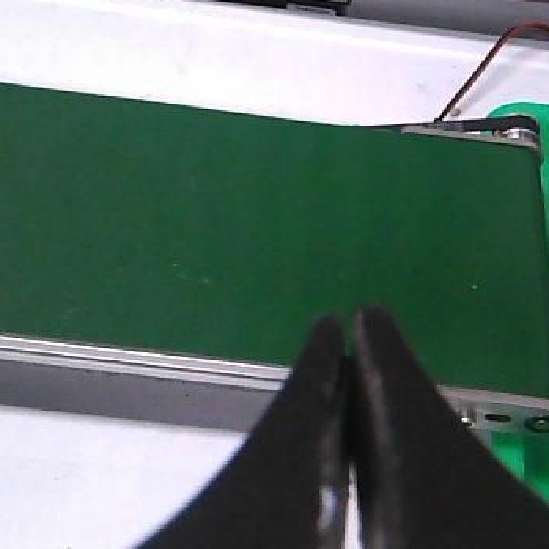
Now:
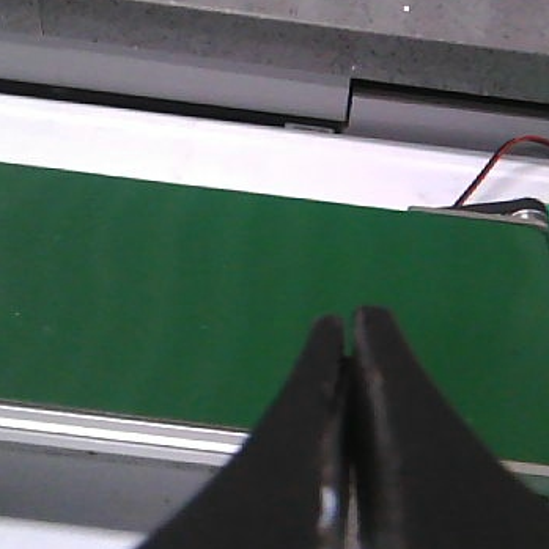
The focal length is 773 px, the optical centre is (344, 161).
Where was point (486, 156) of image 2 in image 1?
[488, 42]
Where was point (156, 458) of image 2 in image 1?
[174, 381]
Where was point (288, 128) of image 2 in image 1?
[290, 9]
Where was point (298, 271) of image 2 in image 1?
[297, 199]
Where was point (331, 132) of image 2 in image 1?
[332, 14]
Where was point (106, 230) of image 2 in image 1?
[115, 157]
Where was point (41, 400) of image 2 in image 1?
[69, 334]
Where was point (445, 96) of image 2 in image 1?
out of view
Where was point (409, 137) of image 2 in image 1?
[411, 21]
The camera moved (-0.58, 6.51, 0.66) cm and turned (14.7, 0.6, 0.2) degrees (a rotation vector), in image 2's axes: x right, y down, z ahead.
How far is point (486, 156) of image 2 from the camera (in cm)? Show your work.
In image 1: (488, 42)
Lens distortion: small
With the camera's turn undone = (488, 42) rotated by (-14.7, -0.6, -0.2) degrees = (479, 241)
Shift in y = 241 - 156 = 85 px
Pixels from centre = 241 - 161 = 80 px
Depth = (focal length * move down - pixels from centre * move ahead) / shift = (773 * 6.51 - 80 * 0.66) / 85 = (5032.23 - 52.8) / 85 = 4979.43 / 85 = 58.6 cm
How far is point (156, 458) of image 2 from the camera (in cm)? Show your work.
In image 1: (174, 381)
Lens distortion: small
With the camera's turn undone = (174, 381) rotated by (-14.7, -0.6, -0.2) degrees = (146, 620)
Shift in y = 620 - 458 = 162 px
Pixels from centre = 620 - 161 = 459 px
Depth = (focal length * move down - pixels from centre * move ahead) / shift = (773 * 6.51 - 459 * 0.66) / 162 = (5032.23 - 302.94) / 162 = 4729.29 / 162 = 29.2 cm
